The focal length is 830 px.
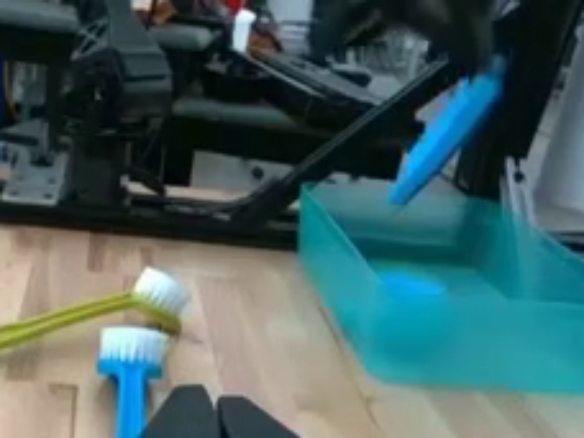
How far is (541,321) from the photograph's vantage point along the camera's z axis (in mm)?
555

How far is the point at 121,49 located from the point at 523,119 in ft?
1.232

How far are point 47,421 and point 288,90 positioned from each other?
660 mm

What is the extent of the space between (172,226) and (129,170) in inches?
2.77

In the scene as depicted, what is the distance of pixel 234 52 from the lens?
1.058m

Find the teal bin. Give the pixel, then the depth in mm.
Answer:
(477, 303), 541 mm

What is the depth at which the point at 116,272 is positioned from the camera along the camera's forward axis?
61.1cm

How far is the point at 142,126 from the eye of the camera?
2.265ft

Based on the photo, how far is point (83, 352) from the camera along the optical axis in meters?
0.492

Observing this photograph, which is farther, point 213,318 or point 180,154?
point 180,154

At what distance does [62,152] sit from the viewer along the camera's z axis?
0.763 m

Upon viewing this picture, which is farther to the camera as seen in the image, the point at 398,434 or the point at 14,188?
the point at 14,188

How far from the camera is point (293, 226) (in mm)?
737

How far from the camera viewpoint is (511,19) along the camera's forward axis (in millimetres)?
777

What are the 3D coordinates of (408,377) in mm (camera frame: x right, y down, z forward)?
(73, 104, 551)

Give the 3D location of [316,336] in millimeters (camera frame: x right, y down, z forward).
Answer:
(15, 82, 582)

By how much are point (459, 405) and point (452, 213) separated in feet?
0.931
